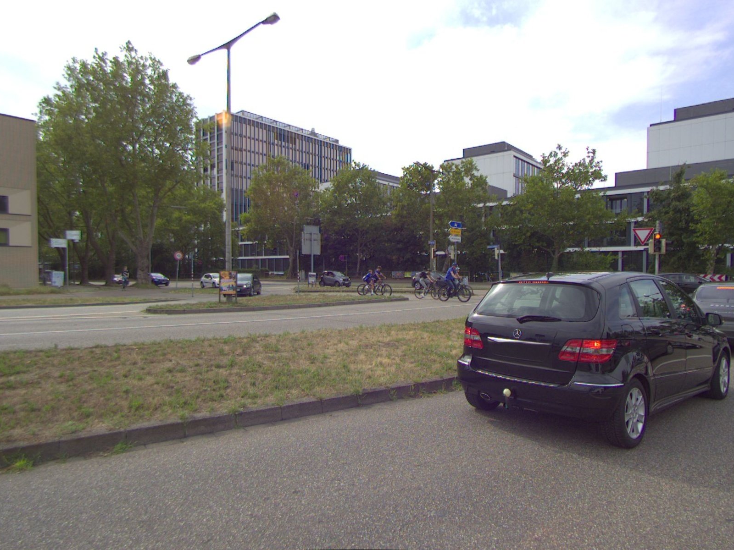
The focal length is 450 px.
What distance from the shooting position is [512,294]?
5405mm

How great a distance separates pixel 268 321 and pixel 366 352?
4535 mm

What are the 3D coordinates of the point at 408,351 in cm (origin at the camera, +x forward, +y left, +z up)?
(746, -67, -121)

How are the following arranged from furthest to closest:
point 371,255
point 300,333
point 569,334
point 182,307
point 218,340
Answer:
point 371,255 > point 182,307 > point 300,333 > point 218,340 > point 569,334

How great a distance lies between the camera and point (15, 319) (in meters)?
11.4

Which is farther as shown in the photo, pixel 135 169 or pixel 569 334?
pixel 135 169

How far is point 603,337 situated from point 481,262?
49.4 metres

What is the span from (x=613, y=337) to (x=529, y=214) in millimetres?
43107

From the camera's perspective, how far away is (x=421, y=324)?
9.82 metres

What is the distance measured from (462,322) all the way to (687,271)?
41031 mm

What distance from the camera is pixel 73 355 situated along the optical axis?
572 centimetres

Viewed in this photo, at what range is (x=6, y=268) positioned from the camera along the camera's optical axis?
39.5 meters

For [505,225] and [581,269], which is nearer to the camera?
[581,269]

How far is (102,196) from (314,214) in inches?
1067

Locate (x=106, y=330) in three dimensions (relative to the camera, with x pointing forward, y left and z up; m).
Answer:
(9.10, 5.30, -1.09)

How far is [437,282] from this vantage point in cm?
2332

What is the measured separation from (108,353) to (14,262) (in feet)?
145

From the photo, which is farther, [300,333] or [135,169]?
[135,169]

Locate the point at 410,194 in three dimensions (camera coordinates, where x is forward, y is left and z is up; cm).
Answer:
(4931, -469, 844)

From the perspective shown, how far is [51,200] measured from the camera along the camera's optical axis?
54.8 meters

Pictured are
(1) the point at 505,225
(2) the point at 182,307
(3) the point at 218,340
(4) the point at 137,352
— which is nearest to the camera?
(4) the point at 137,352

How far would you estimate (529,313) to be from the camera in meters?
4.40

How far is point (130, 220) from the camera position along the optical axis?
45871 mm
